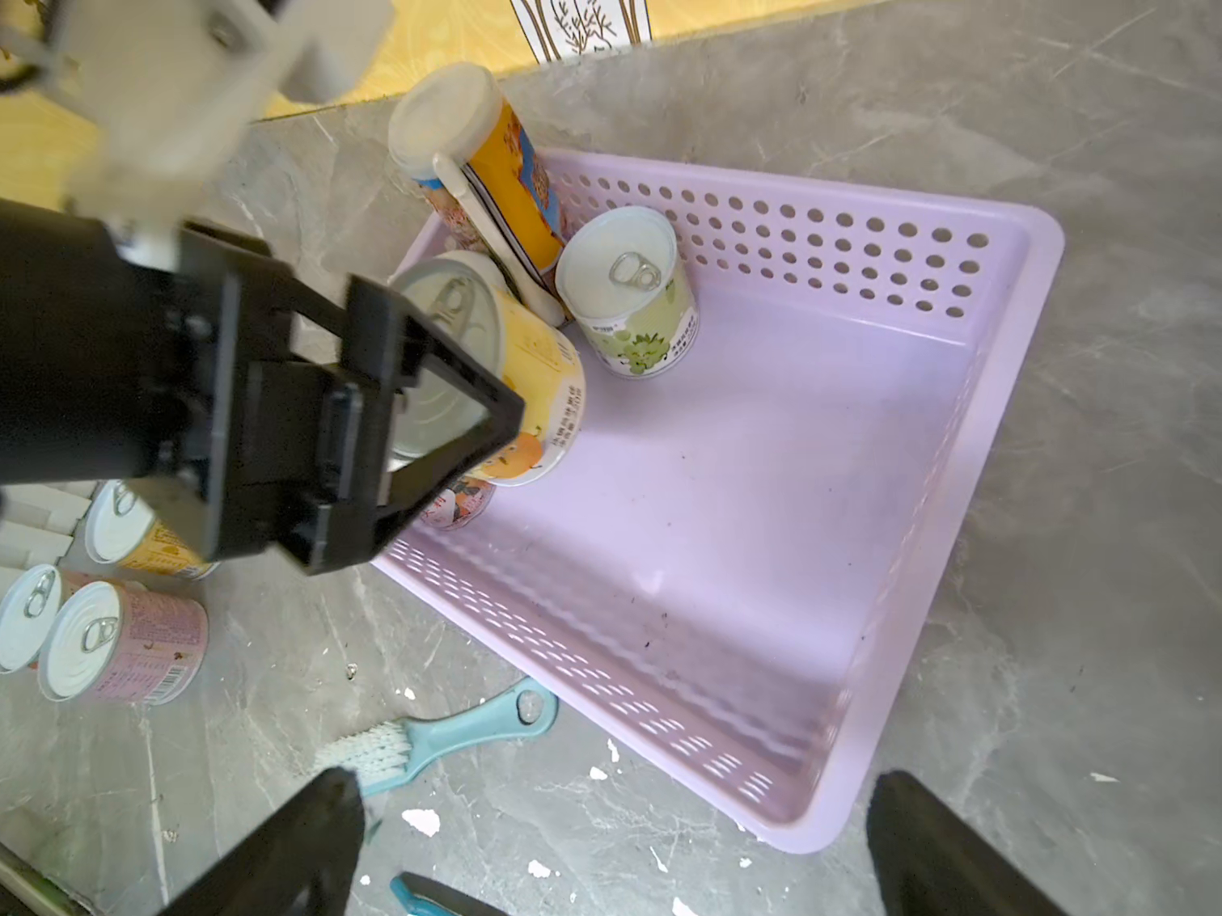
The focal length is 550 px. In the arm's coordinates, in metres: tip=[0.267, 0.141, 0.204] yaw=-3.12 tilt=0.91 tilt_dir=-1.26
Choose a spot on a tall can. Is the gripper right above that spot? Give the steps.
Tall can: at (627, 297)
Spot straight below the gripper: (720, 763)
Offset right in the image ≈ -0.037 m
Offset up in the image ≈ 0.223 m
Image right, in the arm's axes = (cos(yaw), sin(yaw)) = (cos(-3.12), sin(-3.12)) = (-1.000, -0.022)
Image up, in the arm's axes = (-sin(yaw), cos(yaw)) = (0.022, -1.000)
Move = offset right × image right + offset up × image up = -0.037 × (-1.000, -0.022) + 0.223 × (0.022, -1.000) = (0.042, -0.222) m
New position = tip + move = (0.267, 0.141) + (0.042, -0.222) = (0.309, -0.081) m
Length of the move = √(0.042² + (-0.222)²) = 0.226 m
Lined up (within 0.02 m)? 0.226 ≥ 0.02, so no
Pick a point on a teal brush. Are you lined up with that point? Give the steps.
Teal brush: at (402, 745)
Spot straight below the gripper: (720, 763)
Offset right in the image ≈ -0.196 m
Offset up in the image ≈ 0.000 m
Image right, in the arm's axes = (cos(yaw), sin(yaw)) = (cos(-3.12), sin(-3.12)) = (-1.000, -0.022)
Image up, in the arm's axes = (-sin(yaw), cos(yaw)) = (0.022, -1.000)
Move = offset right × image right + offset up × image up = -0.196 × (-1.000, -0.022) + 0.000 × (0.022, -1.000) = (0.196, 0.004) m
New position = tip + move = (0.267, 0.141) + (0.196, 0.004) = (0.463, 0.145) m
Length of the move = √(0.196² + 0.004²) = 0.196 m
Lined up (within 0.02 m)? 0.196 ≥ 0.02, so no
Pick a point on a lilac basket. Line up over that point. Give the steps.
Lilac basket: at (709, 574)
Spot straight below the gripper: (720, 763)
Offset right in the image ≈ -0.010 m
Offset up in the image ≈ 0.085 m
Image right, in the arm's axes = (cos(yaw), sin(yaw)) = (cos(-3.12), sin(-3.12)) = (-1.000, -0.022)
Image up, in the arm's axes = (-sin(yaw), cos(yaw)) = (0.022, -1.000)
Move = offset right × image right + offset up × image up = -0.010 × (-1.000, -0.022) + 0.085 × (0.022, -1.000) = (0.012, -0.085) m
New position = tip + move = (0.267, 0.141) + (0.012, -0.085) = (0.279, 0.056) m
Length of the move = √(0.012² + (-0.085)²) = 0.086 m
Lined up to begin with (within 0.02 m)? 0.086 ≥ 0.02, so no
